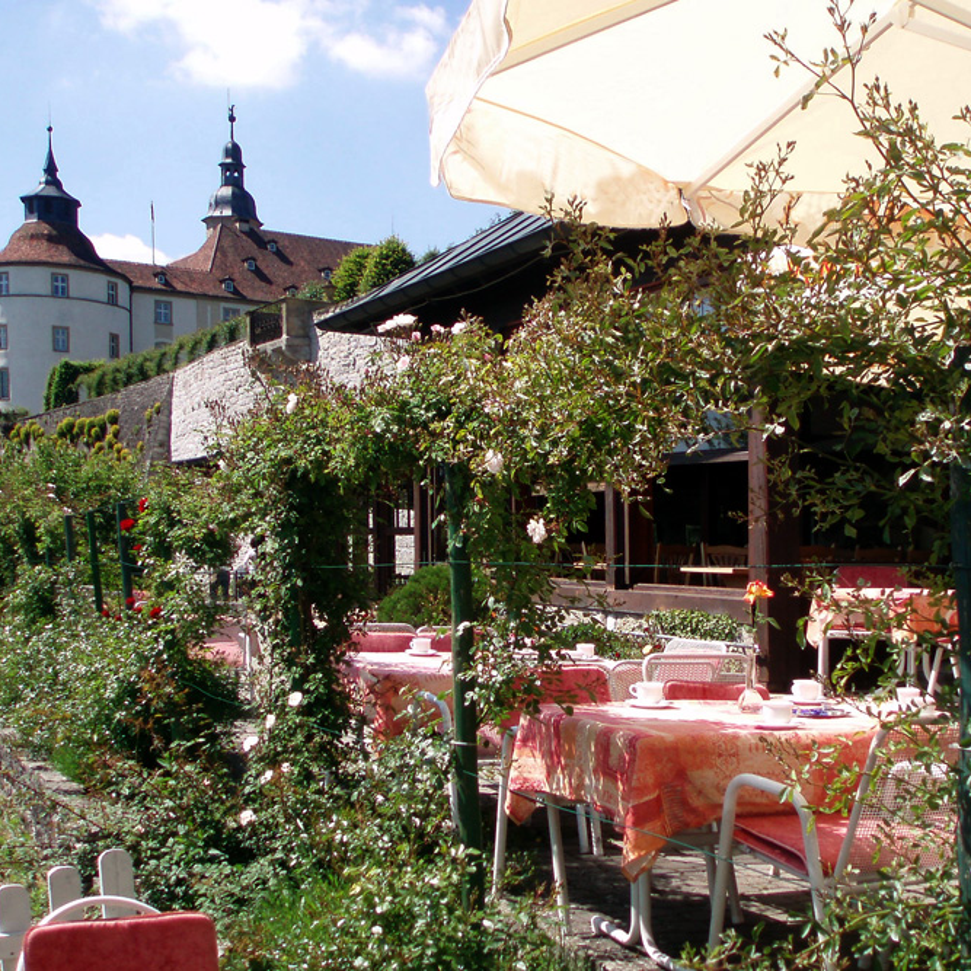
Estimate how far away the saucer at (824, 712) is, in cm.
389.8
